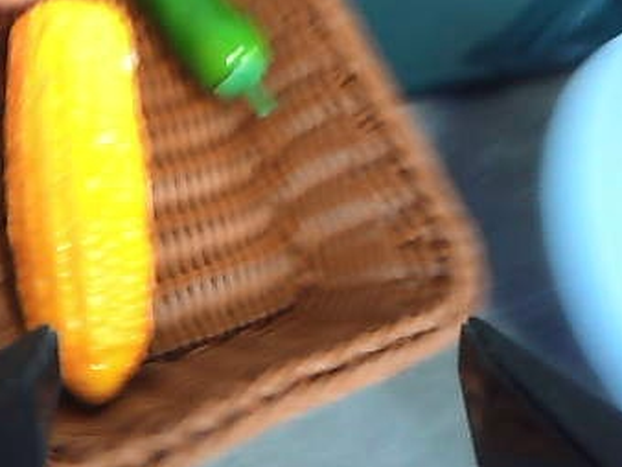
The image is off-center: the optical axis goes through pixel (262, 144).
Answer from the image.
### How is the orange-yellow corn positioned relative to the gripper's fingertips? Answer with x, y, z in centimetres, where the camera axes are x right, y down, z forward.
(-5.8, -1.7, 13.7)

### Could you work out the 3D offset from the gripper's fingertips to the green pepper? Three numbers please, in centimetres, along the camera axes: x right, y down, z forward.
(-1.8, -7.0, 20.0)

